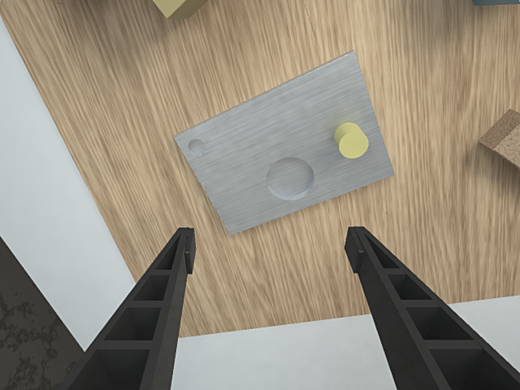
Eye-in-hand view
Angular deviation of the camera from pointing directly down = 27°
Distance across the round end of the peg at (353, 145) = 18 mm
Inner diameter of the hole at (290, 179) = 36 mm
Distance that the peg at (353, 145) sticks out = 20 mm
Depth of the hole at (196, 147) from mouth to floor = 4 mm
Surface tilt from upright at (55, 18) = 90°
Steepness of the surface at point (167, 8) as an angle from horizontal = 0°
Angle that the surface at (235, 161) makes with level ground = 0°
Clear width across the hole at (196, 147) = 13 mm
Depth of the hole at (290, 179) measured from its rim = 6 mm
